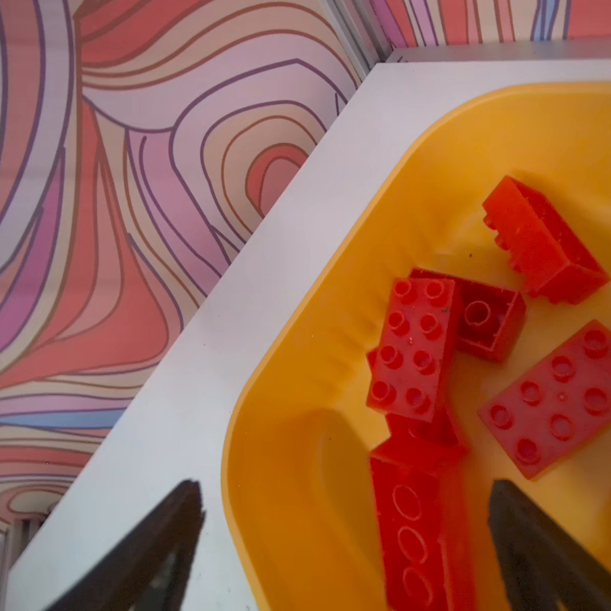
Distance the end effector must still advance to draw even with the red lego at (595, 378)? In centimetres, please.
4.7 cm
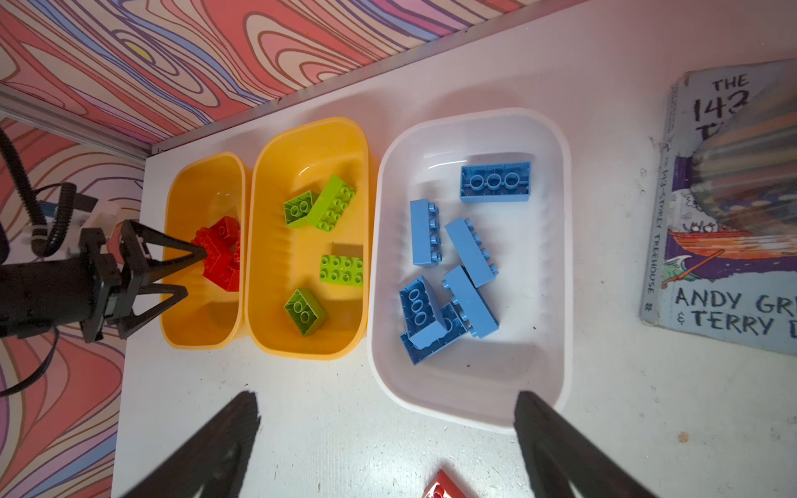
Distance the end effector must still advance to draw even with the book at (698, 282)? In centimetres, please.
11.1 cm
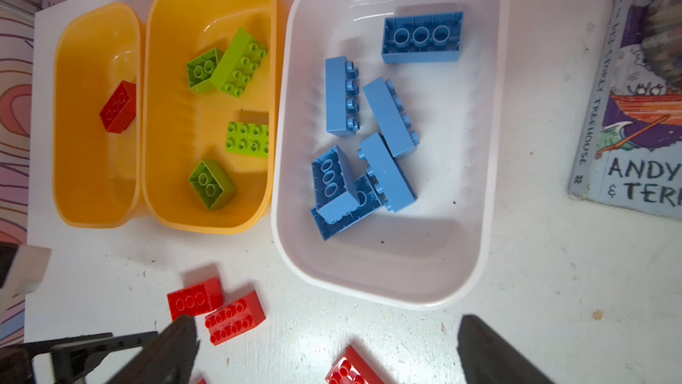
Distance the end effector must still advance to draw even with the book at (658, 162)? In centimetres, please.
10.3 cm
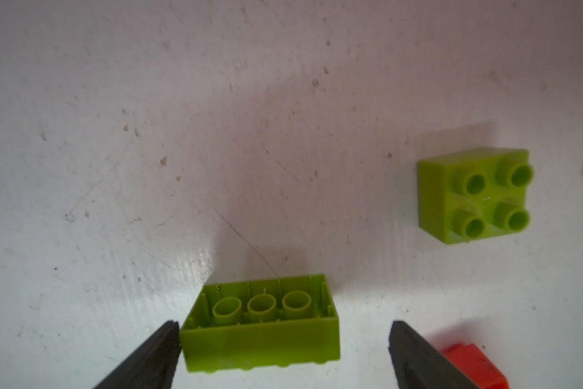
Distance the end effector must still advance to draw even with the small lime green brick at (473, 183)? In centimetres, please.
1.9 cm
